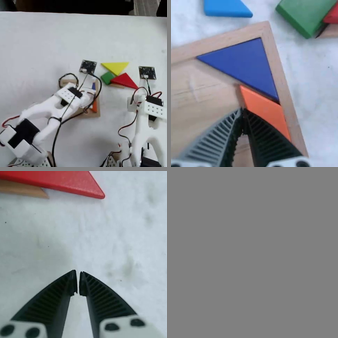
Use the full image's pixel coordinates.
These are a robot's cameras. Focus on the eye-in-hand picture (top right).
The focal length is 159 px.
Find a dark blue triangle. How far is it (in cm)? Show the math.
Position in the image: (243, 63)
Opposite edges: (237, 79), (260, 37)
Span in pixels = sqrt((260 - 237)**2 + (79 - 37)**2) = 48 px
Physical span ~ 3.5 cm
Distance = focal length * physical span / span in pixels = 159 * 3.5 / 48 = 11.6 cm
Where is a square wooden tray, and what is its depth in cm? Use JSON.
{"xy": [278, 76], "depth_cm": 12.1}
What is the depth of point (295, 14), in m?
0.118
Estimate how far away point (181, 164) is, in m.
0.073
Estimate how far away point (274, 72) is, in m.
0.121
